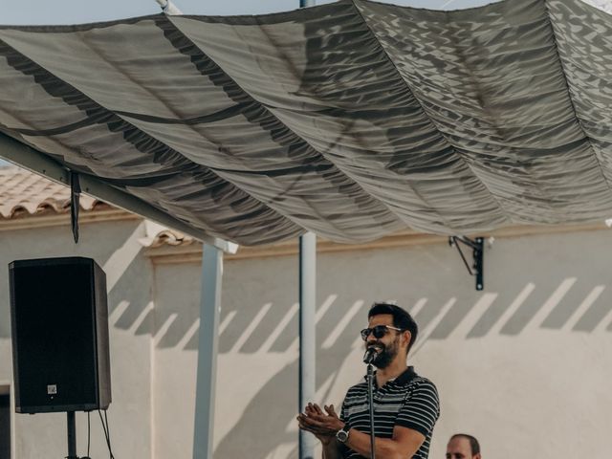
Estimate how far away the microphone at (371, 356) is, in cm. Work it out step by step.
Edges: (373, 345), (373, 365)
True size across the line of sight ≈ 8.1 cm
Size in the image = 365 - 345 = 20 px
Focal length ≈ 2370 px
Depth = focal length · true size / size in the image = 2370 · 8.1 / 20 = 959.9 cm
